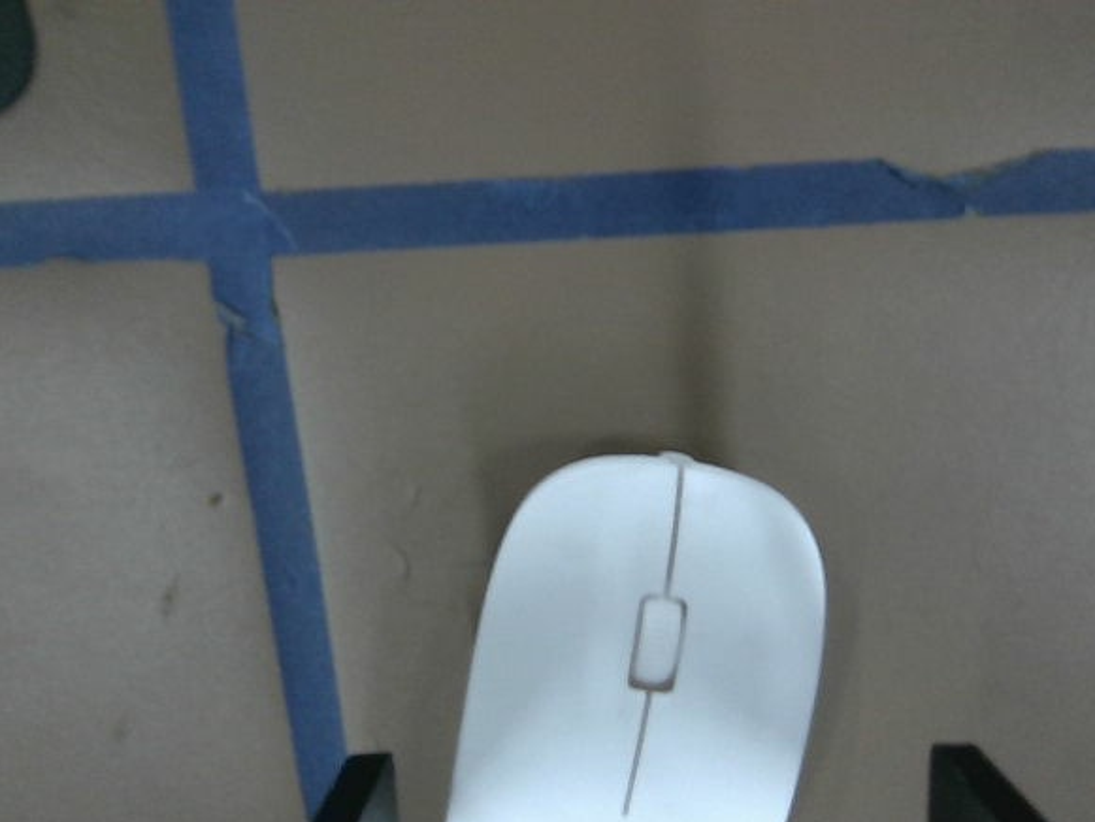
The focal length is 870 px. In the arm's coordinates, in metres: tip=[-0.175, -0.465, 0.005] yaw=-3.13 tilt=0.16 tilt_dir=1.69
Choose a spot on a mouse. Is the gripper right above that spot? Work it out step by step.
Mouse: pixel (636, 698)
Going straight down, the gripper lands at: (658, 774)
Error right in the picture ≈ -0.004 m
Error up in the picture ≈ 0.021 m
Picture right, in the arm's axes = (cos(yaw), sin(yaw)) = (cos(-3.13), sin(-3.13)) = (-1.000, -0.012)
Picture up, in the arm's axes = (-sin(yaw), cos(yaw)) = (0.012, -1.000)
Move = error right · picture right + error up · picture up = -0.004 · (-1.000, -0.012) + 0.021 · (0.012, -1.000) = (0.004, -0.021) m
Goal = tip + move = (-0.175, -0.465) + (0.004, -0.021) = (-0.171, -0.486) m
Distance to move = √(0.004² + (-0.021)²) = 0.021 m
Lined up (within 0.02 m)? 0.021 ≥ 0.02, so no
